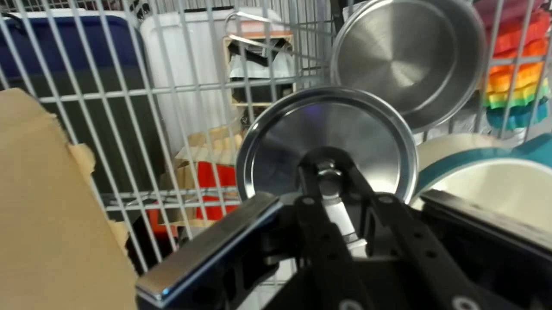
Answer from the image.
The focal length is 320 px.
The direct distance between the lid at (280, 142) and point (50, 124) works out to 8.4 inches.
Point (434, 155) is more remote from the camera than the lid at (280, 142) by 1.4 inches.
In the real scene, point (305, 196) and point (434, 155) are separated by 5.8 inches, point to point.
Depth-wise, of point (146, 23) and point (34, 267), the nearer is point (34, 267).
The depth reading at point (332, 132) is 7.7 inches.
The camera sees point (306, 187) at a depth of 5.9 inches.
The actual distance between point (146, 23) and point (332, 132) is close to 23.5 inches.
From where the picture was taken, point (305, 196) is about 5.4 inches away.
